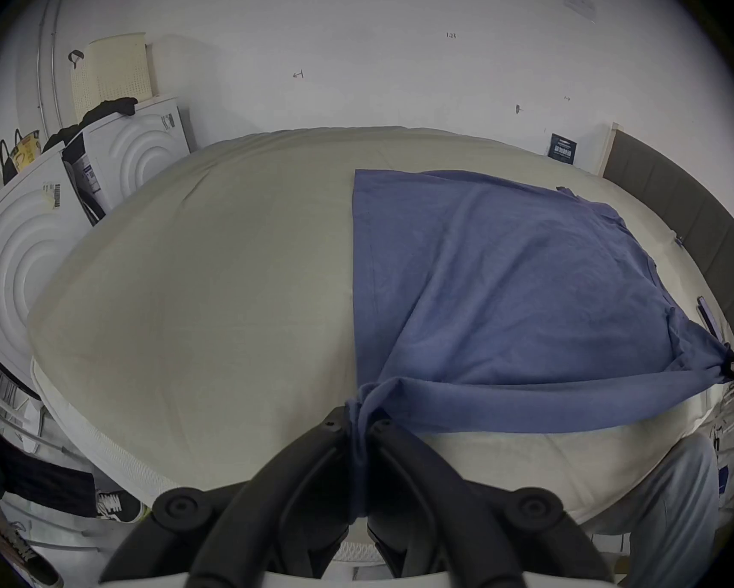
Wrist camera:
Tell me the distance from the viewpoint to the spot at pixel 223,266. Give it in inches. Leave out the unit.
9.6
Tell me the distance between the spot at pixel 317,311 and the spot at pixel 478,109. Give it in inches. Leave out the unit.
46.0
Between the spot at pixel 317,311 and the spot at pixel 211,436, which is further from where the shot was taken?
spot at pixel 317,311
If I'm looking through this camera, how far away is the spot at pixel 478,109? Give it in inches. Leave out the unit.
31.9
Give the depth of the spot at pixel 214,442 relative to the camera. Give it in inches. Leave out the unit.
5.0
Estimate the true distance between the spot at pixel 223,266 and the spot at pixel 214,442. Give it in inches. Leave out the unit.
7.4
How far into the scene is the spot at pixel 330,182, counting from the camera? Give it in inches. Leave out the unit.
15.0
